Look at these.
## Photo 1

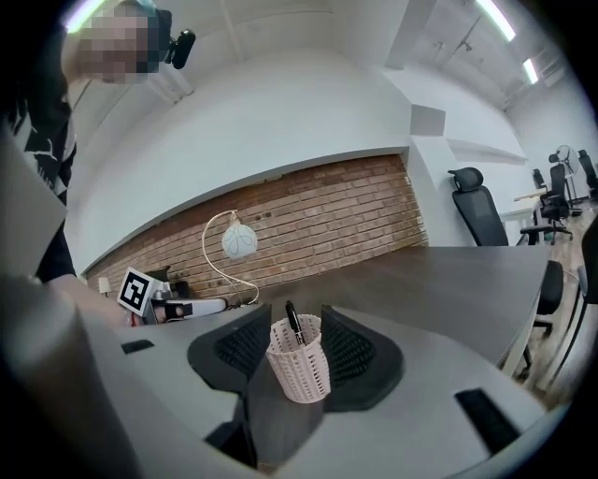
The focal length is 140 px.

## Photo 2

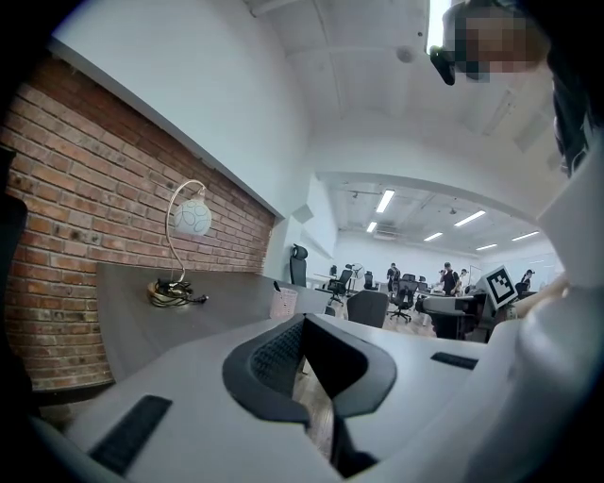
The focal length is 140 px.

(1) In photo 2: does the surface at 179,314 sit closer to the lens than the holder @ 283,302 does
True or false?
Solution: true
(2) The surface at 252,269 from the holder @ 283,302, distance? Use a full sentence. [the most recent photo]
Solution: A string stretched from the surface at 252,269 to the holder @ 283,302 would measure 1.042 m.
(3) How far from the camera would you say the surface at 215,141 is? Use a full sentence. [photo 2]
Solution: Along the camera's viewing axis, the surface at 215,141 is 0.642 m out.
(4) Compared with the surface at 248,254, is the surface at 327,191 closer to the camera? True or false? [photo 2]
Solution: false
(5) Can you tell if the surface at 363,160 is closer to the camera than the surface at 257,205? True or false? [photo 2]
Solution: false
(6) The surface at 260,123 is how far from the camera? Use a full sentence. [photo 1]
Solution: The z-distance from the camera to the surface at 260,123 is 0.802 m.
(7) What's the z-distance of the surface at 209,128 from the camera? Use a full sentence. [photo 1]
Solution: From where the picture was taken, the surface at 209,128 is about 0.820 m away.
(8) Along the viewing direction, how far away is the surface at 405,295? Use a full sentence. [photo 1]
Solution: The surface at 405,295 appears at a camera distance of 0.313 m.
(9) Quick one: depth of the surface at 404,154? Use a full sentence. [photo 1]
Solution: The surface at 404,154 appears at a camera distance of 0.837 m.
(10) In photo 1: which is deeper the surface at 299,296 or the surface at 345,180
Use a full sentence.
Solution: When the surface at 299,296 and the surface at 345,180 are compared by camera distance, the farther is the surface at 345,180.
